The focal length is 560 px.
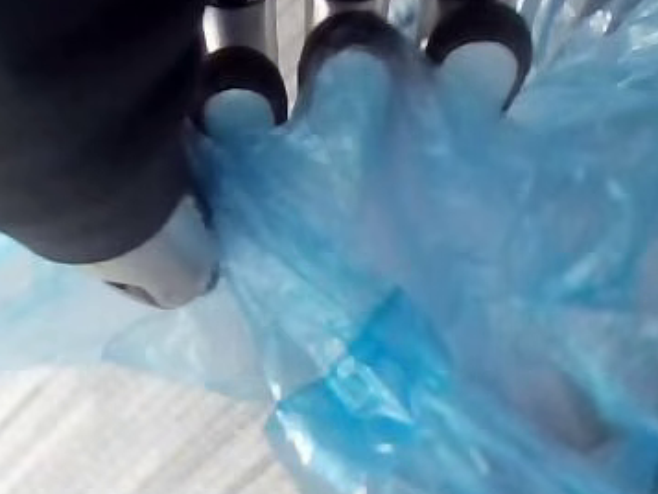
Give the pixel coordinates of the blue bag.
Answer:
[515,334]

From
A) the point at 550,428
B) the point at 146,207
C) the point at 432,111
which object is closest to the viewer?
the point at 146,207

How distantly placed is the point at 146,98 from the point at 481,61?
0.069 metres

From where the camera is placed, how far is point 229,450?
0.607 meters

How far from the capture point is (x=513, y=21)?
0.104 m

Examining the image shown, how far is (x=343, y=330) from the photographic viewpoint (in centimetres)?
10.2

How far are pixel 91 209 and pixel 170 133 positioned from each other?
14 millimetres

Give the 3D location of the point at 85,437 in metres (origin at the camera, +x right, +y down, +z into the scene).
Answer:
(-0.323, 0.254, 0.712)

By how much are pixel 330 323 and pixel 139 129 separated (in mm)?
51

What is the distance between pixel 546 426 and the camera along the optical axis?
0.552 ft

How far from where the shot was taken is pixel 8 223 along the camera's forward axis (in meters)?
0.060

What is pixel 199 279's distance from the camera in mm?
94

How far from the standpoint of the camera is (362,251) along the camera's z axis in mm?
98

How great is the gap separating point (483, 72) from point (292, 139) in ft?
0.141

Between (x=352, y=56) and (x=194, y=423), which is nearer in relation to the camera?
(x=352, y=56)

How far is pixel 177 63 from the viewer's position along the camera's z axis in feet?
0.196

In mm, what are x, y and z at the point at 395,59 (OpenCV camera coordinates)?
(11, -33, 98)

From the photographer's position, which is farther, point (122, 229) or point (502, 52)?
point (502, 52)
